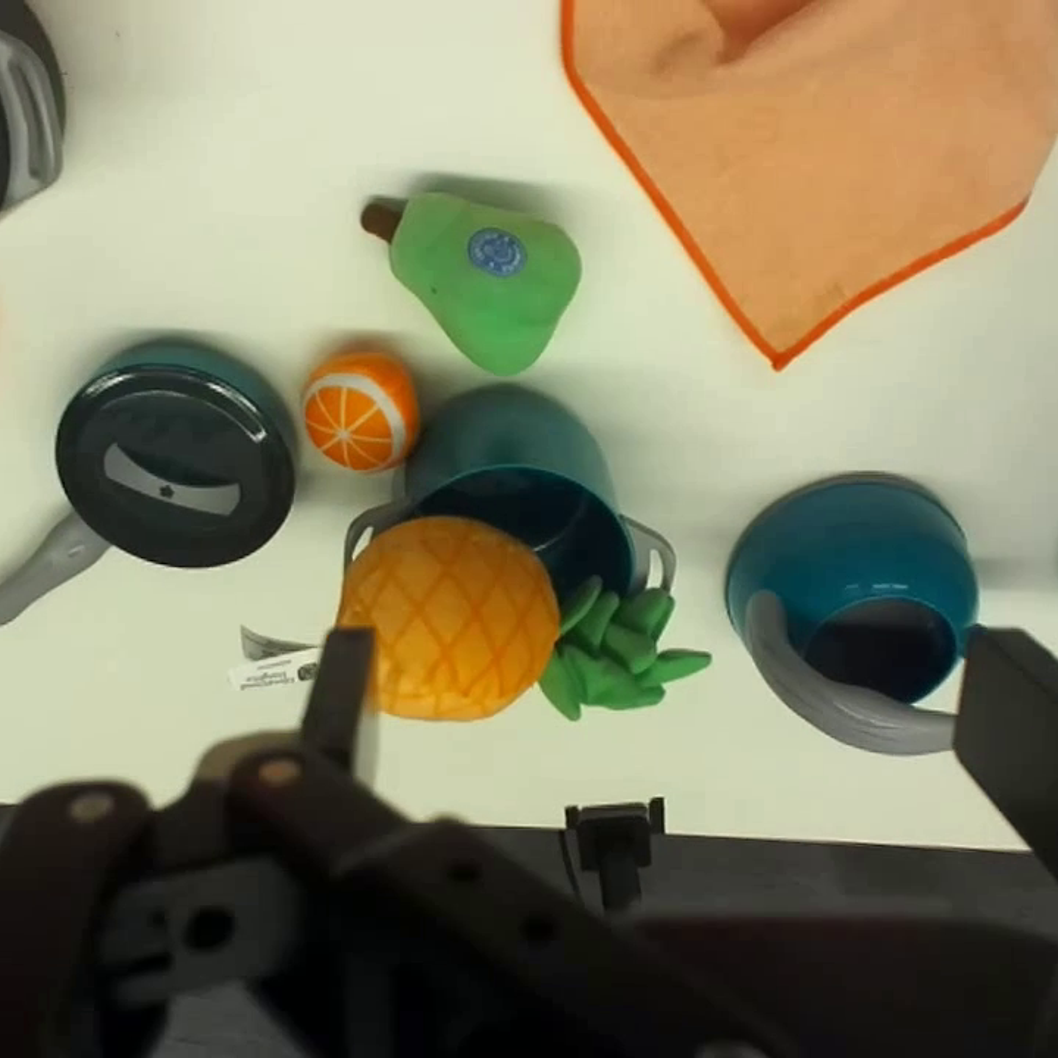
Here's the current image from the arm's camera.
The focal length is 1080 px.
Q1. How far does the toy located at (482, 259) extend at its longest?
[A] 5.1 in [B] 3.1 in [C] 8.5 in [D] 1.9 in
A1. [B]

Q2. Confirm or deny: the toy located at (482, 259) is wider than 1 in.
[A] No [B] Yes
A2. [B]

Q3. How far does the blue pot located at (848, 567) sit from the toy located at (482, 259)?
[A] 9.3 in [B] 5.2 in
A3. [A]

